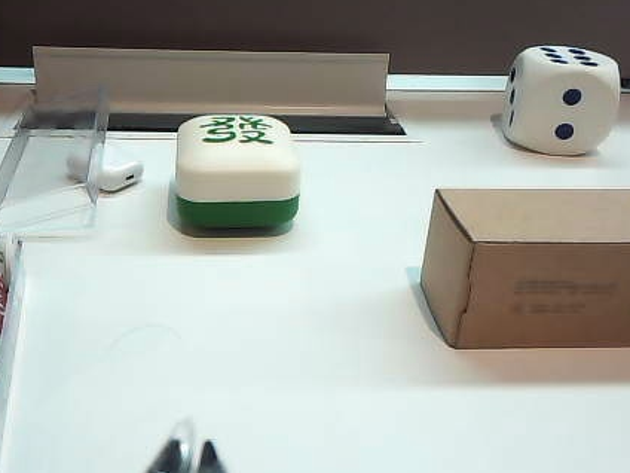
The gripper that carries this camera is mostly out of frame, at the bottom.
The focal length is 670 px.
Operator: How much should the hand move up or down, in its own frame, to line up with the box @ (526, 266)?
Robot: 4.8 inches down
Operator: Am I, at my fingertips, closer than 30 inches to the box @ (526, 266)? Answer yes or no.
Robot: yes
